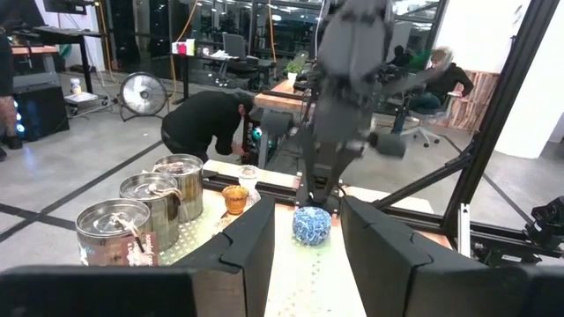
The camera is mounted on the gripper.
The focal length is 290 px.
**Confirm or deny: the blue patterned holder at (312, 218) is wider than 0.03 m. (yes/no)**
yes

